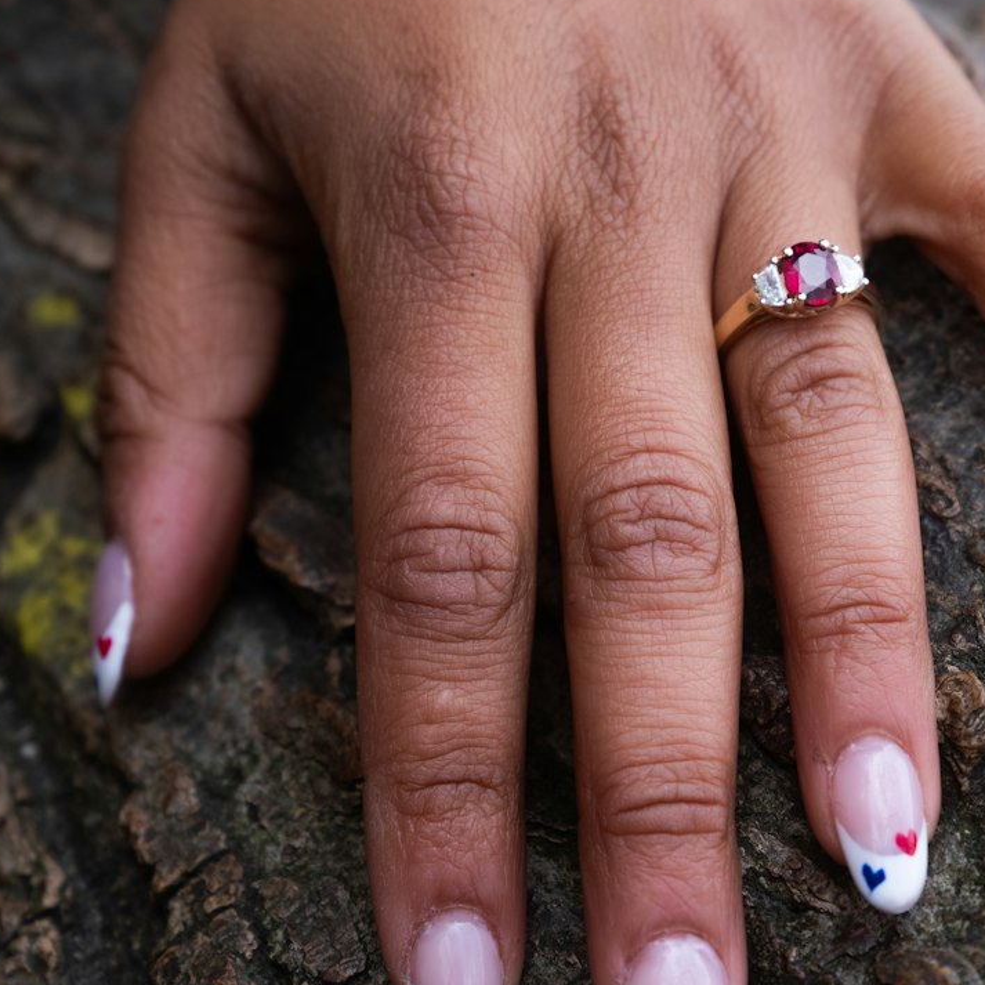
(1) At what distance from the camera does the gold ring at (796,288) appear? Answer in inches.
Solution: 10.0 inches.
